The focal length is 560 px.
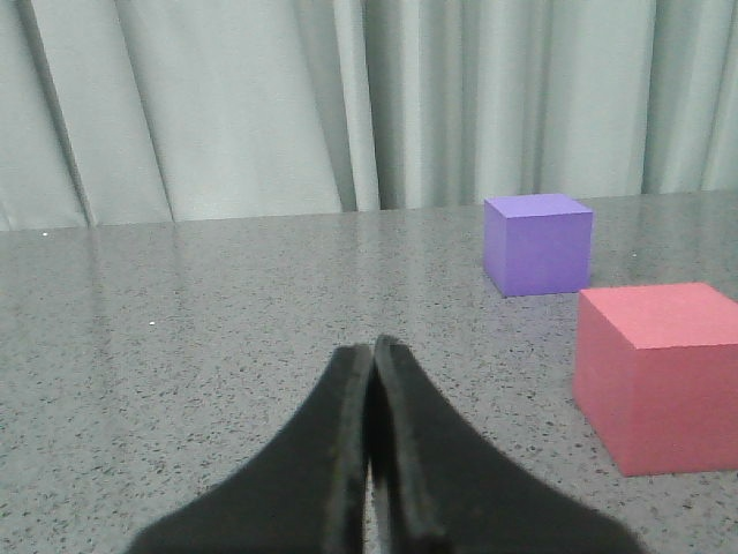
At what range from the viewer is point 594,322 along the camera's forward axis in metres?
0.253

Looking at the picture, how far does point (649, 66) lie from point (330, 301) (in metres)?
0.462

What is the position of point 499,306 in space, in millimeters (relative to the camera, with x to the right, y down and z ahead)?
(90, 38, 392)

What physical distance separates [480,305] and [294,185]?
1.074 ft

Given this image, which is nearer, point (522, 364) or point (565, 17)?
point (522, 364)

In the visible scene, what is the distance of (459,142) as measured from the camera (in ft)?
2.199

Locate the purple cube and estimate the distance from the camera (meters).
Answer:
(539, 242), 0.395 meters

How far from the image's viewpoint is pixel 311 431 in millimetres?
82

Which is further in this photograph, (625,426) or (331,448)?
(625,426)

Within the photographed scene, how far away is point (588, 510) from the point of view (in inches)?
2.49

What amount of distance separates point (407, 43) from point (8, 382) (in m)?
0.477

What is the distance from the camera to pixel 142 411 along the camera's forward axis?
297 millimetres

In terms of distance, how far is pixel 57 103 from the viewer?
2.043ft

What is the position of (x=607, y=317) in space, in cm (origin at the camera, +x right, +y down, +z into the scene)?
(10.0, 2.8, 24.0)

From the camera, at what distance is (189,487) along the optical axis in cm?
24.0

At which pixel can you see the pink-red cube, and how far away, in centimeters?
(660, 374), 21.8 centimeters

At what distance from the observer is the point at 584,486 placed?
22.8 centimetres

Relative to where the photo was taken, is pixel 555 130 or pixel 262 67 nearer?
pixel 262 67

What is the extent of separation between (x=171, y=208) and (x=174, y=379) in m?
0.378
